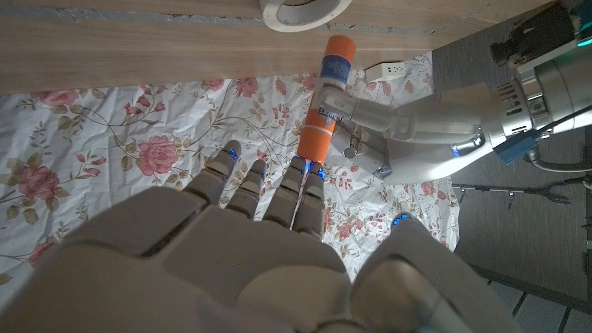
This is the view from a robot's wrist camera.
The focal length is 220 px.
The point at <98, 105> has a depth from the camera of 0.353 m.
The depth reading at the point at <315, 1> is 0.244 m.
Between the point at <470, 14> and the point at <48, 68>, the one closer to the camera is the point at <48, 68>.
